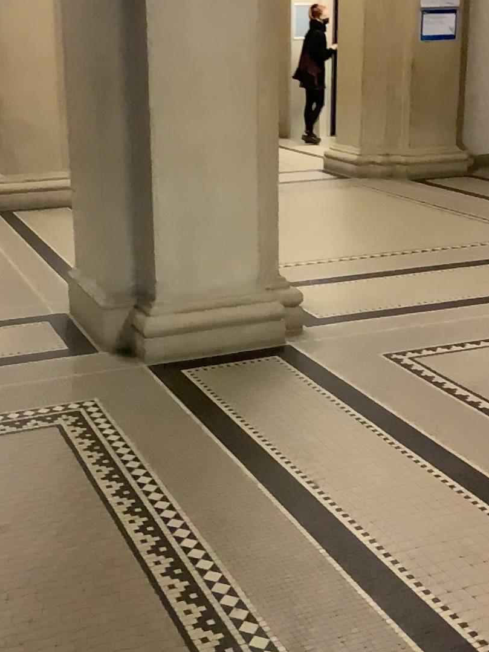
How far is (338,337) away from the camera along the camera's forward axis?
4.70 metres

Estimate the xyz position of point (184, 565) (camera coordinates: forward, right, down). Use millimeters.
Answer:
(2757, -170, 668)

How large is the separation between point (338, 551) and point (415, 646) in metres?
0.46

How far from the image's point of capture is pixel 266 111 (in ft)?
14.9

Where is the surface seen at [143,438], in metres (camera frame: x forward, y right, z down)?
(3.60, -0.37, 0.41)

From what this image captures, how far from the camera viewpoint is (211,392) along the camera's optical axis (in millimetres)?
4040

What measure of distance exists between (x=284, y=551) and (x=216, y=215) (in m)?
1.96

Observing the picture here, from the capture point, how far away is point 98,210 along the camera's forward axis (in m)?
4.61

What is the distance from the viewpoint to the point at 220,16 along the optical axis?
164 inches

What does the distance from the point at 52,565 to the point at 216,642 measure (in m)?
0.58

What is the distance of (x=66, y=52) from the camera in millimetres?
4338

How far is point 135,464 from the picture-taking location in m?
3.38

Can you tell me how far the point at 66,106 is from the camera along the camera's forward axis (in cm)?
450

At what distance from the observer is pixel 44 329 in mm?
4789

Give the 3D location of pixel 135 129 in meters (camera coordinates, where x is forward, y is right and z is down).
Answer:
(4.20, -0.48, -0.87)
